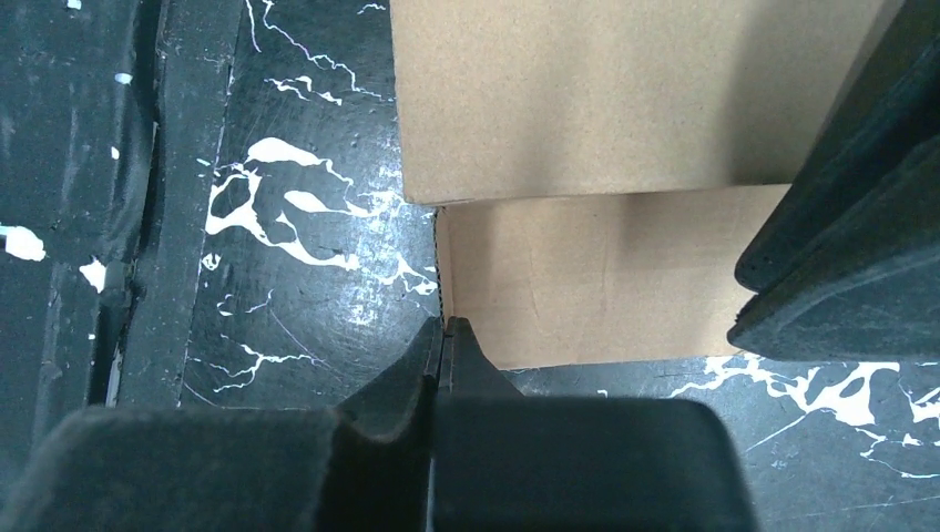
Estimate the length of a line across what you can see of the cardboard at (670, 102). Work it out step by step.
True span ≈ 8.1 cm
Opposite edges: (398, 102), (833, 102)
Span in the image = 833 - 398 = 435 px
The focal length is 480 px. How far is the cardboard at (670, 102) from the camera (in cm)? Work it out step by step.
Depth = focal length * true span / span in the image = 480 * 8.1 / 435 = 8.9 cm
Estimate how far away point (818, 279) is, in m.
0.079
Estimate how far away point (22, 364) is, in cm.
19.0
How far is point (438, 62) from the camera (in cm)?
8.6
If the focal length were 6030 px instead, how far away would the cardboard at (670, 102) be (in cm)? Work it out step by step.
Depth = focal length * true span / span in the image = 6030 * 8.1 / 435 = 112.3 cm
